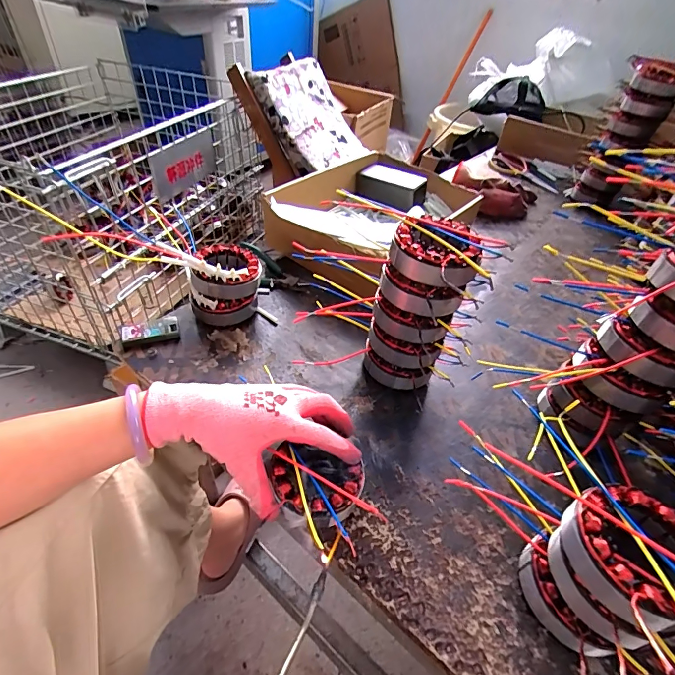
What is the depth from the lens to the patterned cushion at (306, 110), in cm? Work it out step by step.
Edges: (280, 66), (335, 166)
Actual size across the line of sight ≈ 37.6 cm
Size in the image = √((335 - 280)² + (166 - 66)²) = 114 px
Focal length ≈ 400 px
Distance from the camera = focal length · actual size / size in the image = 400 · 37.6 / 114 = 131.9 cm
